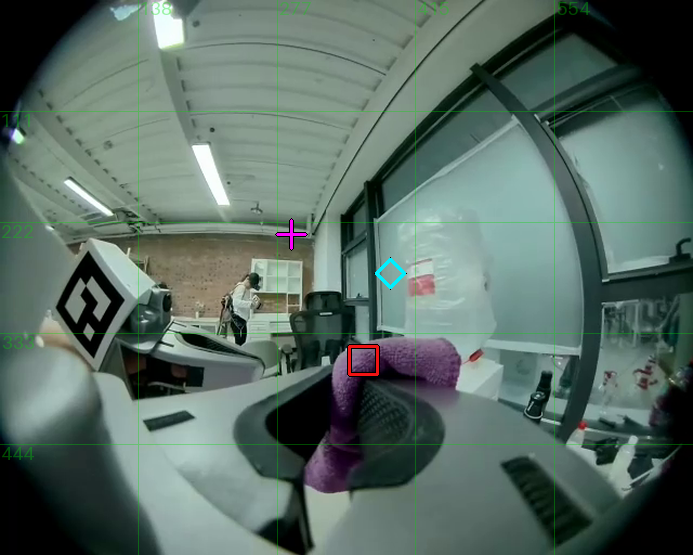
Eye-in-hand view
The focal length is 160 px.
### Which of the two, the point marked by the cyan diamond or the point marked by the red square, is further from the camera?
The point marked by the cyan diamond

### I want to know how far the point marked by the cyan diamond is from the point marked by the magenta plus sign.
Roughly 2.54 m

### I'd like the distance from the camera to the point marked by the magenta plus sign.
Roughly 3.33 m

